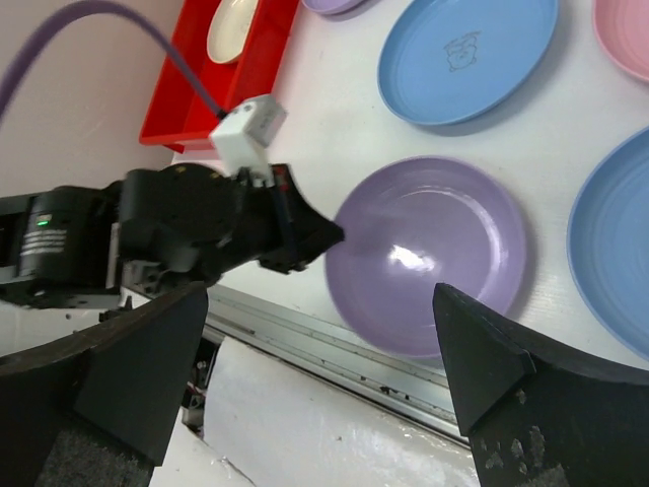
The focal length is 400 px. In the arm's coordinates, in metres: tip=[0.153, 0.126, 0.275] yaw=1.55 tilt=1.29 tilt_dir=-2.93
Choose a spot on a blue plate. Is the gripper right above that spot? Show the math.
Blue plate: at (456, 56)
Spot straight below the gripper: (518, 340)
Offset right in the image ≈ -0.018 m
Offset up in the image ≈ 0.312 m
Image right, in the arm's axes = (cos(yaw), sin(yaw)) = (cos(1.55), sin(1.55)) = (0.021, 1.000)
Image up, in the arm's axes = (-sin(yaw), cos(yaw)) = (-1.000, 0.021)
Move = offset right * image right + offset up * image up = -0.018 * (0.021, 1.000) + 0.312 * (-1.000, 0.021) = (-0.312, -0.011) m
Target = tip + move = (0.153, 0.126) + (-0.312, -0.011) = (-0.159, 0.115) m
Distance to move = sqrt((-0.312)^2 + (-0.011)^2) = 0.312 m
Lined up (within 0.02 m)? 0.312 >= 0.02, so no
